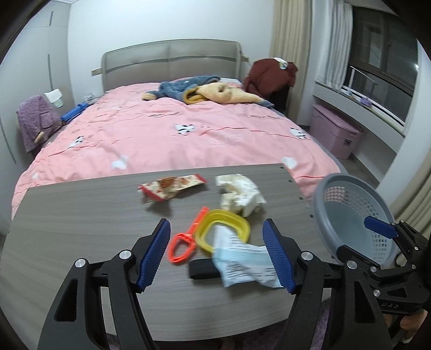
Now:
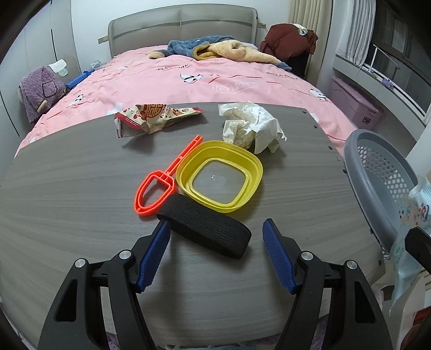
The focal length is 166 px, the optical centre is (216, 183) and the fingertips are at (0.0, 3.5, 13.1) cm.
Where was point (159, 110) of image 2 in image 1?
[171, 182]
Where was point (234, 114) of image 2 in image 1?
[228, 187]
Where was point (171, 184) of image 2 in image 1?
[191, 242]
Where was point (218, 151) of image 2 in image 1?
[219, 216]
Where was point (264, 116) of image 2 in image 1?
[249, 188]
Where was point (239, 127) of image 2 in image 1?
[232, 199]
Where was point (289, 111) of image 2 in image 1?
[270, 169]
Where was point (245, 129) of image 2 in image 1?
[236, 201]
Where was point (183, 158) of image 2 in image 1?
[197, 224]
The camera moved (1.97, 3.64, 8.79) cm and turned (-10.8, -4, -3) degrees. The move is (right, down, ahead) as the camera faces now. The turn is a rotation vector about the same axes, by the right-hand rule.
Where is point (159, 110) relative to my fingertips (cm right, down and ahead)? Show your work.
In image 1: (171, 182)
Lens distortion: too large to triangulate
Depth ≈ 19.9 cm
Right of the camera ≈ -7.6 cm
Down from the camera ≈ -9.8 cm
From the fingertips = (right, down, depth) - fingertips = (-7.6, -9.8, 19.9) - (0.0, 3.5, 13.1) = (-7.6, -13.3, 6.8) cm
Between the fingers? no
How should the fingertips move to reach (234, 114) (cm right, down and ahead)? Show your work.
In image 1: (228, 187)
Lens distortion: too large to triangulate
Depth ≈ 18.2 cm
Right of the camera ≈ 2.2 cm
Down from the camera ≈ -8.2 cm
From the fingertips = (right, down, depth) - fingertips = (2.2, -8.2, 18.2) - (0.0, 3.5, 13.1) = (2.2, -11.7, 5.1) cm
Between the fingers? no
